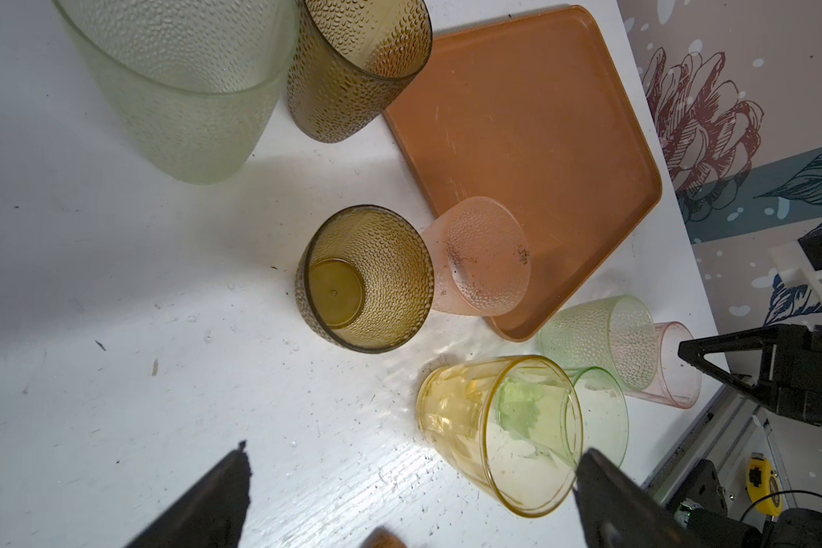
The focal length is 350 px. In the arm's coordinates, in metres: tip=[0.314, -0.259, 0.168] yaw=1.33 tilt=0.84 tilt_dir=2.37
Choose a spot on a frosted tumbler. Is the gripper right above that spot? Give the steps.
Frosted tumbler: pixel (182, 104)
Spot straight below the gripper: (289, 402)
Offset right in the image ≈ -0.068 m
Offset up in the image ≈ 0.110 m
Image right, in the arm's axes = (cos(yaw), sin(yaw)) = (cos(1.33), sin(1.33)) = (0.238, 0.971)
Image up, in the arm's axes = (-sin(yaw), cos(yaw)) = (-0.971, 0.238)
Move = offset right * image right + offset up * image up = -0.068 * (0.238, 0.971) + 0.110 * (-0.971, 0.238) = (-0.123, -0.040) m
New position = tip + move = (0.314, -0.259) + (-0.123, -0.040) = (0.191, -0.299) m
Distance to move = sqrt((-0.123)^2 + (-0.040)^2) = 0.129 m
Lined up (within 0.02 m)? 0.129 >= 0.02, so no
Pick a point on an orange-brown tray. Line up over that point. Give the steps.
Orange-brown tray: pixel (515, 126)
Spot straight below the gripper: (289, 402)
Offset right in the image ≈ 0.209 m
Offset up in the image ≈ 0.250 m
Image right, in the arm's axes = (cos(yaw), sin(yaw)) = (cos(1.33), sin(1.33)) = (0.238, 0.971)
Image up, in the arm's axes = (-sin(yaw), cos(yaw)) = (-0.971, 0.238)
Move = offset right * image right + offset up * image up = 0.209 * (0.238, 0.971) + 0.250 * (-0.971, 0.238) = (-0.193, 0.262) m
New position = tip + move = (0.314, -0.259) + (-0.193, 0.262) = (0.121, 0.003) m
Distance to move = sqrt((-0.193)^2 + 0.262^2) = 0.325 m
Lined up before the move (within 0.02 m)? 0.325 >= 0.02, so no
